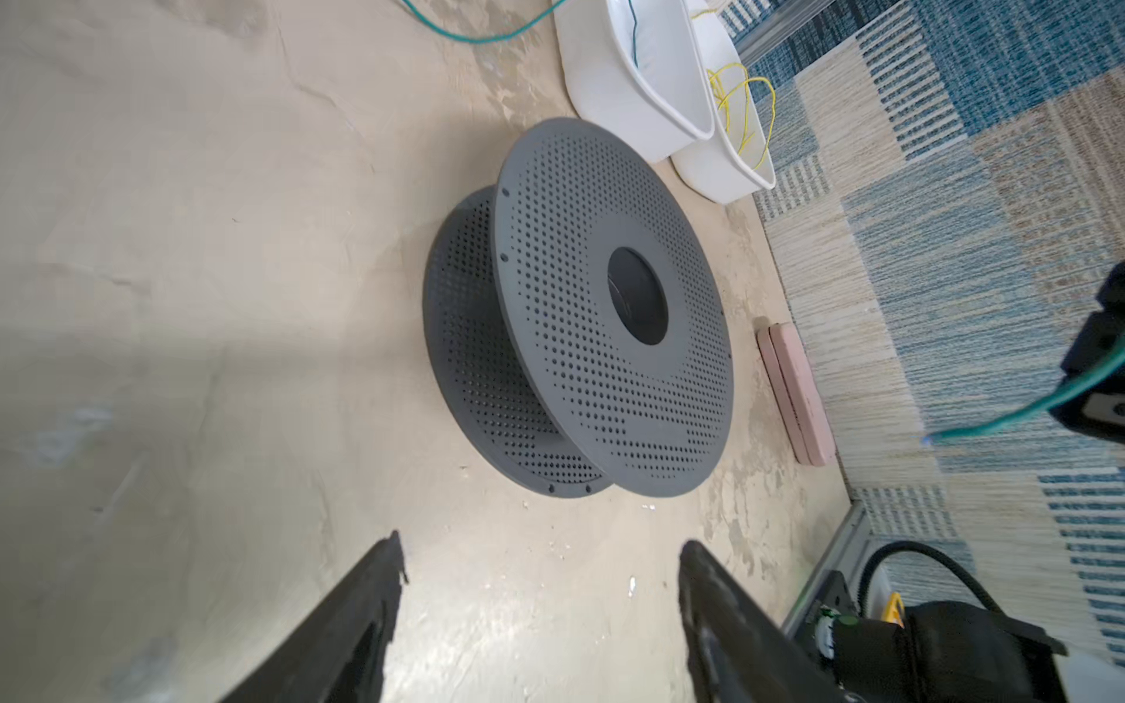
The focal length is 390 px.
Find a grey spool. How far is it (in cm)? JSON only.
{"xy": [510, 430], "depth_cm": 21.5}
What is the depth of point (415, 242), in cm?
21.2
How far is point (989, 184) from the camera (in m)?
0.506
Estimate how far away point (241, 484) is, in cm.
14.1
